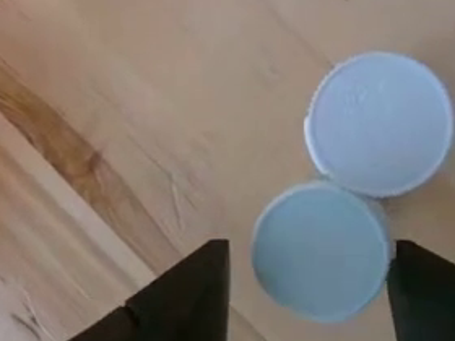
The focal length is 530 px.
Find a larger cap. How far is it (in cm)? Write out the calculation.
Location: (379, 124)
Edges: (346, 188), (415, 60)
Size in pixels = √((415 − 346)² + (188 − 60)²) = 145 px
Real size ≈ 2.6 cm
Distance from the camera = focal length × real size ÷ size in pixels = 530 × 2.6 ÷ 145 = 9.5 cm
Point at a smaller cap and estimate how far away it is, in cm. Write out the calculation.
Location: (317, 250)
Edges: (259, 220), (382, 282)
Size in pixels = √((382 − 259)² + (282 − 220)²) = 138 px
Real size ≈ 2.6 cm
Distance from the camera = focal length × real size ÷ size in pixels = 530 × 2.6 ÷ 138 = 10.0 cm
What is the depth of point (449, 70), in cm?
15.5
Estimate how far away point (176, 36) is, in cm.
17.0
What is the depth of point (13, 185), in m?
0.19
